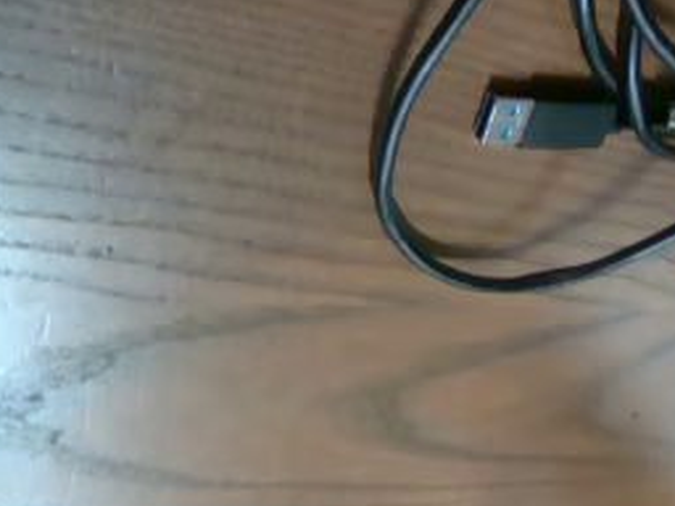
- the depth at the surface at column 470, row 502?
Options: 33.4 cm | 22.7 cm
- 33.4 cm
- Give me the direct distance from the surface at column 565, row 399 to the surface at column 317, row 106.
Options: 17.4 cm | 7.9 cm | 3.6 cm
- 17.4 cm
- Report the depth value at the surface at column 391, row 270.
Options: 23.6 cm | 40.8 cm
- 23.6 cm
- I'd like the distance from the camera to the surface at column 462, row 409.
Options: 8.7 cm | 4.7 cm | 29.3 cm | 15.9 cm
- 29.3 cm
